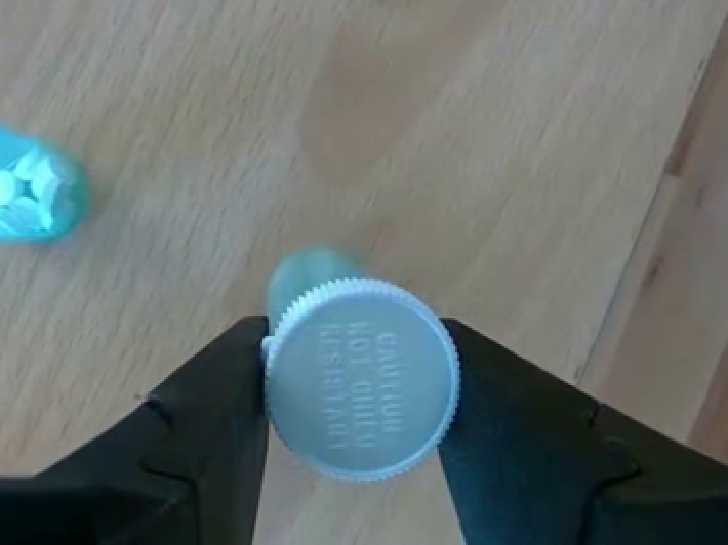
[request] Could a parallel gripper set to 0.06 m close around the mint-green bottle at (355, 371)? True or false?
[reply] True.
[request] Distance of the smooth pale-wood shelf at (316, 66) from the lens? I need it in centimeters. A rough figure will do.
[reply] 15
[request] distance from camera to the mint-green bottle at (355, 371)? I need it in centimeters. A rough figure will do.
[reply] 9
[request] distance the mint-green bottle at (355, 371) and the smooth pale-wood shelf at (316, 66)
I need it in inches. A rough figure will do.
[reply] 3
